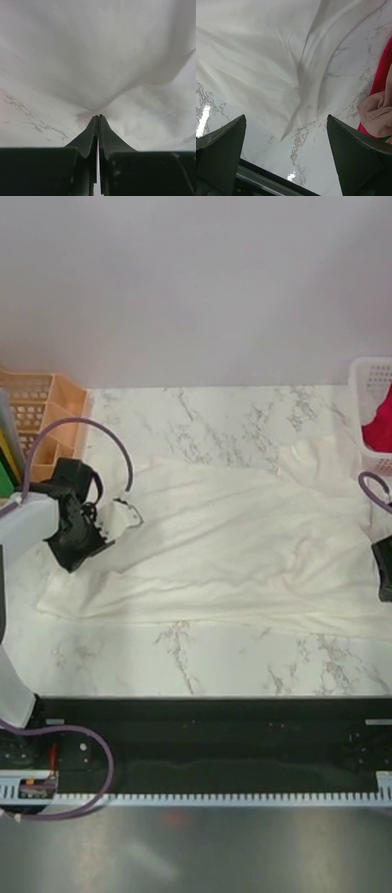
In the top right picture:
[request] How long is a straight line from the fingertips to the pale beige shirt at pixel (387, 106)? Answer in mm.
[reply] ~110 millimeters
